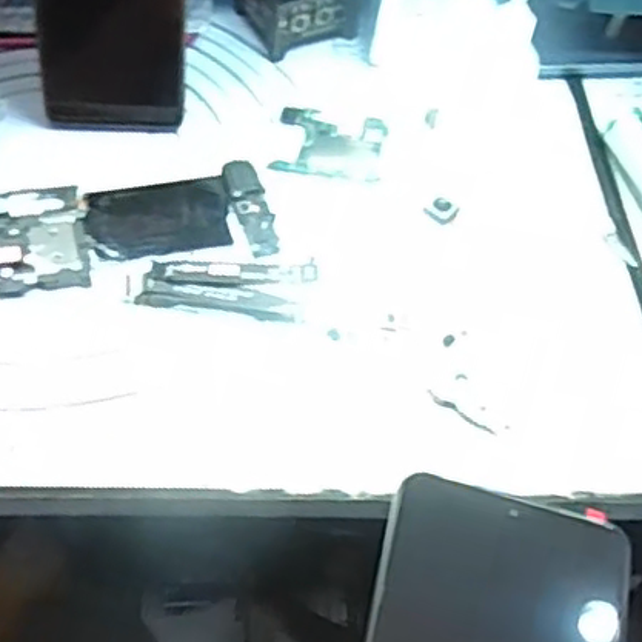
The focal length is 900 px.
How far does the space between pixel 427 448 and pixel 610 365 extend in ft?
0.332

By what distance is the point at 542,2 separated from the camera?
58.9 cm

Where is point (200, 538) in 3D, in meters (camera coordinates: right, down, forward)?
(-0.105, 0.191, 0.775)

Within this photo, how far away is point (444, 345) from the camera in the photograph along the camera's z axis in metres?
0.431

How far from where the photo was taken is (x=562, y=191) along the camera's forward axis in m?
0.495

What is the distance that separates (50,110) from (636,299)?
0.314 meters

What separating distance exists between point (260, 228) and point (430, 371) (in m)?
0.113

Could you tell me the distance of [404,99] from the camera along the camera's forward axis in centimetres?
52.5

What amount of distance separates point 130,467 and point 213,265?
114mm

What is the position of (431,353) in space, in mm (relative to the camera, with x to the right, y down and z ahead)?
(50, 16, 428)

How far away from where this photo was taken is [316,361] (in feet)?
1.379

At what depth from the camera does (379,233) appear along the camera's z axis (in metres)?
0.468

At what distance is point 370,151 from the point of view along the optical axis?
0.502 m

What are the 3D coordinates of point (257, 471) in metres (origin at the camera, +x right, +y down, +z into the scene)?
(-0.028, 0.066, 0.386)

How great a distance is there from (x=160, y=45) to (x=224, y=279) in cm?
12.8

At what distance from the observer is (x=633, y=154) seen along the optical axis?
0.498 meters

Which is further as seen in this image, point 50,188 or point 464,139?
point 464,139

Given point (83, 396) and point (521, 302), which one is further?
point (521, 302)

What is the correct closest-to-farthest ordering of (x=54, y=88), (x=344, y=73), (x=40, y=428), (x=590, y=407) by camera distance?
(x=40, y=428)
(x=590, y=407)
(x=54, y=88)
(x=344, y=73)

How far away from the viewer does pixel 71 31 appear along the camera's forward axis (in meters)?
0.459

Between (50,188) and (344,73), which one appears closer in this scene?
(50,188)

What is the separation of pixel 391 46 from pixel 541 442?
0.873 feet

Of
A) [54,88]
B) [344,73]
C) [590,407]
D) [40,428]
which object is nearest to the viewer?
[40,428]
